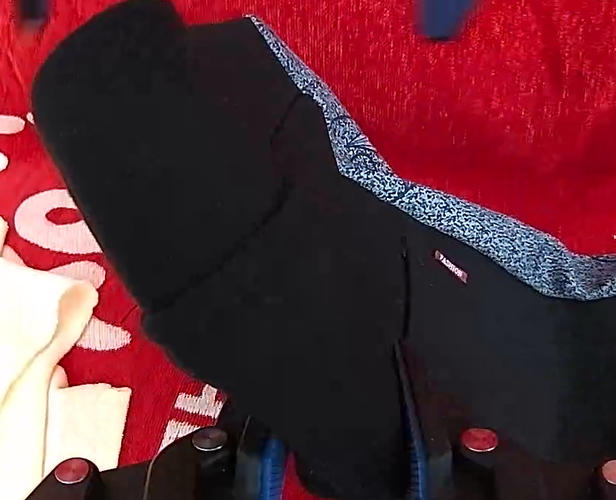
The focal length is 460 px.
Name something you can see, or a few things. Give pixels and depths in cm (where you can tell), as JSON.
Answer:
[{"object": "black pants", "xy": [312, 246]}, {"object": "red blanket", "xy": [490, 97], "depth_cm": 22.3}]

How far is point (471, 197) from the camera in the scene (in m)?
0.263

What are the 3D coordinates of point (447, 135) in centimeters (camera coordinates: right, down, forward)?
(7.8, -6.5, 24.7)

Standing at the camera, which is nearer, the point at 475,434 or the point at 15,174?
the point at 475,434

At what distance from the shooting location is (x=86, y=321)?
231mm

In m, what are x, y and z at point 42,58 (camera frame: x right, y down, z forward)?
(-0.203, -0.140, 0.283)

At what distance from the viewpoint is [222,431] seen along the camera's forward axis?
85 mm

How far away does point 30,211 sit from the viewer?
1.027 feet

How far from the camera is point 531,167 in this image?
24.3cm

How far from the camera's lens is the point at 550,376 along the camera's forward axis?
0.619ft

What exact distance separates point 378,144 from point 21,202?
28.4cm

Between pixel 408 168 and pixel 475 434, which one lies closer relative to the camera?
pixel 475 434

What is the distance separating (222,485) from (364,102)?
0.217 meters

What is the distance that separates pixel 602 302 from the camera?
20.6 centimetres

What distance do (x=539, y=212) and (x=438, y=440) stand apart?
22.0 centimetres

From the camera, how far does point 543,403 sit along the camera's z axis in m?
0.180

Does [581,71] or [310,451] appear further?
[581,71]

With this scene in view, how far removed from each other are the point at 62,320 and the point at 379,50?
8.97 inches
